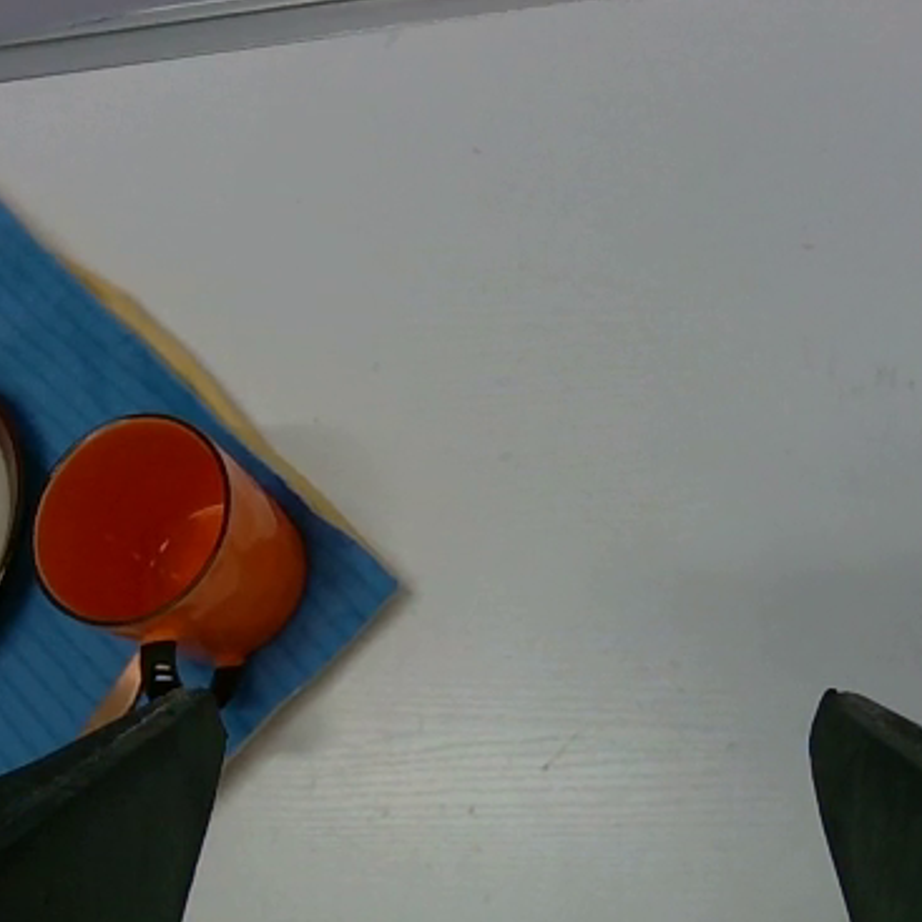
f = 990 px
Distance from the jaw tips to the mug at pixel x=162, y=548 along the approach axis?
22.4cm.

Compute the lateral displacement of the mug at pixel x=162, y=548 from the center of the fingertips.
Left 16.2cm.

